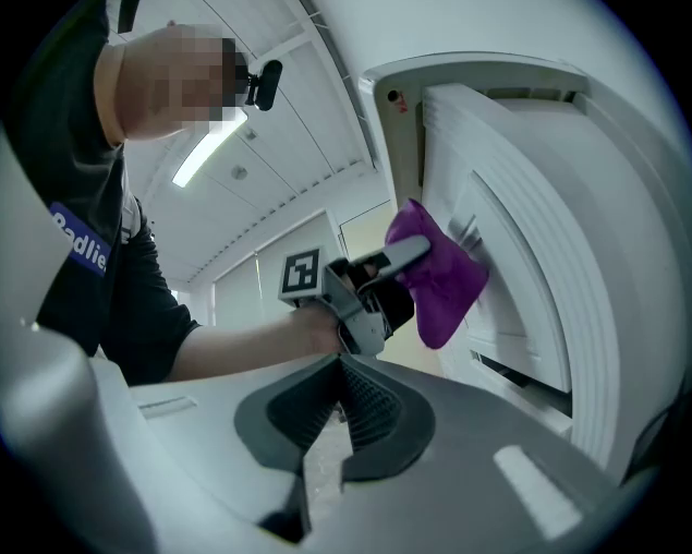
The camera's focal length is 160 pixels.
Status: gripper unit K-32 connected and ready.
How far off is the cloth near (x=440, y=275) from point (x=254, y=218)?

That's roughly 341 centimeters.

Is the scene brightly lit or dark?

Brightly lit

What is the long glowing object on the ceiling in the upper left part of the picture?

It is a ceiling light.

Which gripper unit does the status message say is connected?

The status message says unit K-32 is connected.

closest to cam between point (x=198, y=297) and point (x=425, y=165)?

Point (x=425, y=165) is closest.

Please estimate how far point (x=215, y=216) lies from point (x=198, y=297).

I'd say 256 centimeters.

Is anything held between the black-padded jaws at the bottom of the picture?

No, the jaws at the bottom don't appear to be holding anything.

